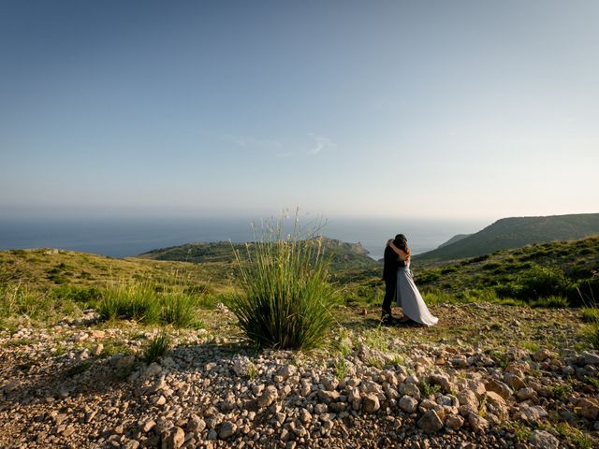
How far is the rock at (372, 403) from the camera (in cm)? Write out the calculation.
Edges: (371, 393), (371, 413)
Real size ≈ 17.7 cm
Apparent size = 413 - 393 = 20 px
Focal length ≈ 310 px
Depth = focal length × real size / apparent size = 310 × 17.7 / 20 = 274.4 cm
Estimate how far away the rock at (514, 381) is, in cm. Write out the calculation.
Edges: (504, 374), (525, 387)
Real size ≈ 25.2 cm
Apparent size = √((525 - 504)² + (387 - 374)²) = 25 px
Depth = focal length × real size / apparent size = 310 × 25.2 / 25 = 312.5 cm
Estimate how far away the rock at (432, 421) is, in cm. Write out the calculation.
Edges: (417, 422), (442, 422)
Real size ≈ 20.2 cm
Apparent size = 442 - 417 = 25 px
Depth = focal length × real size / apparent size = 310 × 20.2 / 25 = 250.5 cm
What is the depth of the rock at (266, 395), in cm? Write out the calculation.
Edges: (275, 387), (260, 407)
Real size ≈ 23.5 cm
Apparent size = √((275 - 260)² + (407 - 387)²) = 25 px
Depth = focal length × real size / apparent size = 310 × 23.5 / 25 = 291.4 cm
